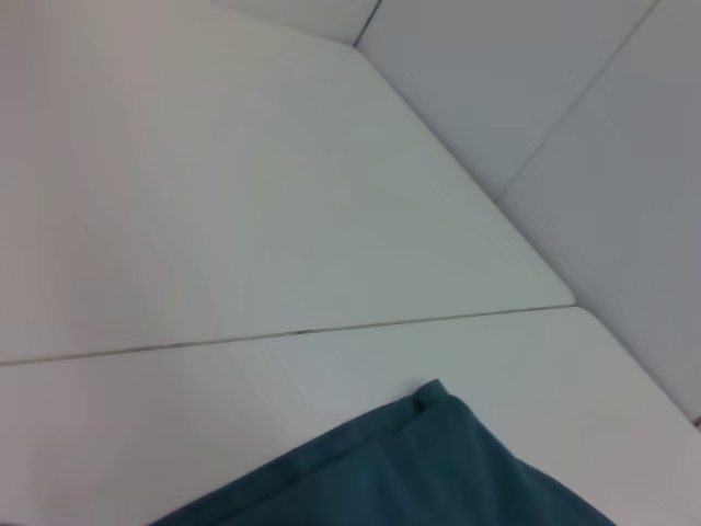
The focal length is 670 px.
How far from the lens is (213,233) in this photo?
22.09 inches

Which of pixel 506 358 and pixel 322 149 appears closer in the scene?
pixel 506 358

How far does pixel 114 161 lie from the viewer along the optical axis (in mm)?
565

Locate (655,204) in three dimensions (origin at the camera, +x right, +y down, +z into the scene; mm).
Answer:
(369, -75, 798)

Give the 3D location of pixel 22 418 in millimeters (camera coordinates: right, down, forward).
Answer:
(-171, 81, 360)

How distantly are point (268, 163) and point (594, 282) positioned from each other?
44.4 centimetres

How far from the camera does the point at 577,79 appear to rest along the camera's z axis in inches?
34.01

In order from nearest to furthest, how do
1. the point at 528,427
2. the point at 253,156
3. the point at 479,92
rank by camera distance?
the point at 528,427 < the point at 253,156 < the point at 479,92

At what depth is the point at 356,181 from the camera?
0.773 m

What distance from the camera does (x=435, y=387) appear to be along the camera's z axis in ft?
1.823

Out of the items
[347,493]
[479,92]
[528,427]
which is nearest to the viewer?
[347,493]

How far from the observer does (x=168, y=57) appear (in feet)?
2.474

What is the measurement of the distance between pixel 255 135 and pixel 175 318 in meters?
0.315

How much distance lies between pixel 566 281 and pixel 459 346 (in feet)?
1.028

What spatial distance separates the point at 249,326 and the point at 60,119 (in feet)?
0.810

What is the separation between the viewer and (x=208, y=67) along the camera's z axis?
0.787m

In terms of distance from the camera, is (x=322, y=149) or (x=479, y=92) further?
(x=479, y=92)

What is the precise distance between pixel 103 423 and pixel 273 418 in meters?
0.112

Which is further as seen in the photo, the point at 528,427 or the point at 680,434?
the point at 680,434

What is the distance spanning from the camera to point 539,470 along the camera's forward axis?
1.798 ft

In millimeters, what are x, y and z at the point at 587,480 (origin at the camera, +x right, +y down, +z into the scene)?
(209, 183, 578)

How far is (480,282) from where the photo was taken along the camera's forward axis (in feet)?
2.456

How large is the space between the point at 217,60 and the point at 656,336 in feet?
2.034
